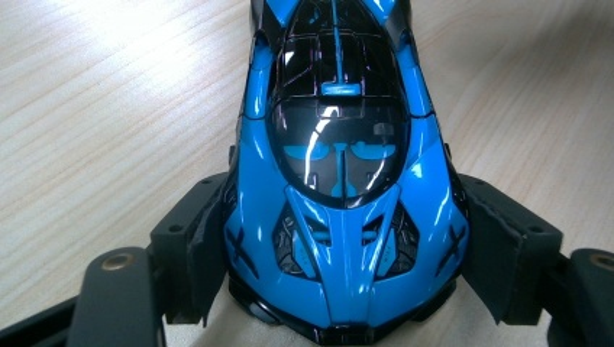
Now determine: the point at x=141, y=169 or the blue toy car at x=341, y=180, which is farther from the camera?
The point at x=141, y=169.
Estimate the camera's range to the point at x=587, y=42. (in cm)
15.7 centimetres.
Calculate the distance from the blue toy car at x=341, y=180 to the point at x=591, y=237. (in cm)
9.5 centimetres.
